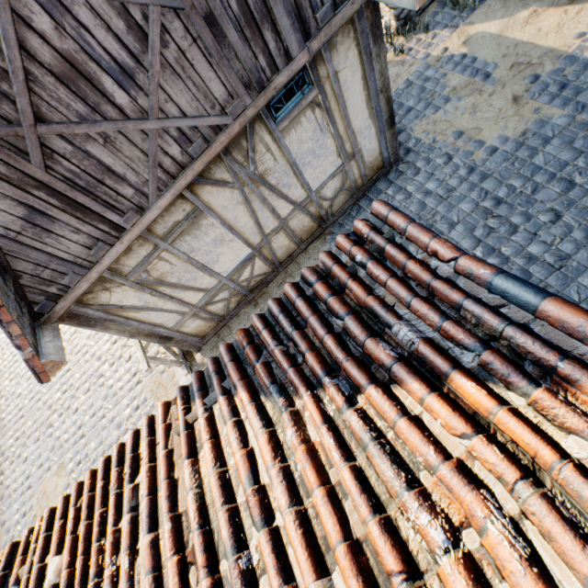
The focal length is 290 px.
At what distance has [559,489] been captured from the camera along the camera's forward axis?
1.01 m

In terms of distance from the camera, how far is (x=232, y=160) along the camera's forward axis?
3881 mm

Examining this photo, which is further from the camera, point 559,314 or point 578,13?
point 578,13

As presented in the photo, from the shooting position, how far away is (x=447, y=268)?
1.67 meters

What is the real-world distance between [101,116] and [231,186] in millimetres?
1713

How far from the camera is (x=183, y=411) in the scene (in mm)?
2346

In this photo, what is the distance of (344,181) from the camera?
5449 mm

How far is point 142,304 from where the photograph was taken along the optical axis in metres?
4.73

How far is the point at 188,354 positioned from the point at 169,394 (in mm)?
942

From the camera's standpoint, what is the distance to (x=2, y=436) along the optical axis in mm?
8367

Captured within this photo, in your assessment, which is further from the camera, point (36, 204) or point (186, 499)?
point (36, 204)

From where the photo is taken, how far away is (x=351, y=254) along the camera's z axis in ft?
7.02

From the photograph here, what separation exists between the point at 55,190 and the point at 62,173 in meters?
0.19

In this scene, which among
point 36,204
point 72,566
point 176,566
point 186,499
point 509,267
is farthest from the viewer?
point 509,267

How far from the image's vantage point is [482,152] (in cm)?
525

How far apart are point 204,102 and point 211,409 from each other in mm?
2978

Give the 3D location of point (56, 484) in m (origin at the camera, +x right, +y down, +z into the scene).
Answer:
(-5.61, 4.50, 6.94)

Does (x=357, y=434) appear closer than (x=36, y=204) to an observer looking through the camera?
Yes

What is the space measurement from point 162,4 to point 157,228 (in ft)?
7.55

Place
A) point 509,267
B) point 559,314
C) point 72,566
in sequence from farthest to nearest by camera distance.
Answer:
point 509,267 → point 72,566 → point 559,314

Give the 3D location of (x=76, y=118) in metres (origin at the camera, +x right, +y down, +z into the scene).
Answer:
(-1.89, -1.53, 2.56)

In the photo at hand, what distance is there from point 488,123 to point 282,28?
442cm

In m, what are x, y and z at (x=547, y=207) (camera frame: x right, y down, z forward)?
(3.92, -1.35, 4.55)
